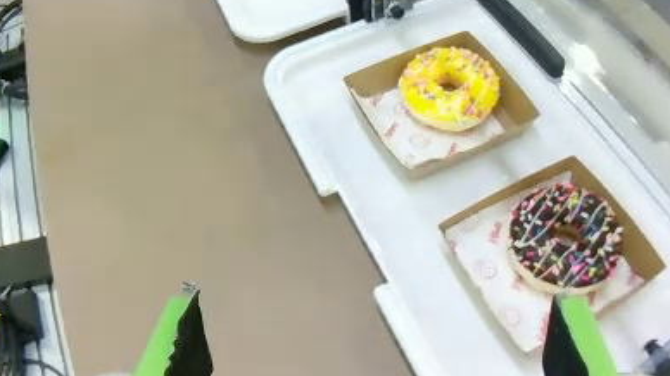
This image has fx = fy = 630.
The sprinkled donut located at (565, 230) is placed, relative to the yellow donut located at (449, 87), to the right in this shot.
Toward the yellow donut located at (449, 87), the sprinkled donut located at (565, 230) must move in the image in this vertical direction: up.
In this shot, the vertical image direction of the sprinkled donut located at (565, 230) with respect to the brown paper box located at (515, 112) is down.
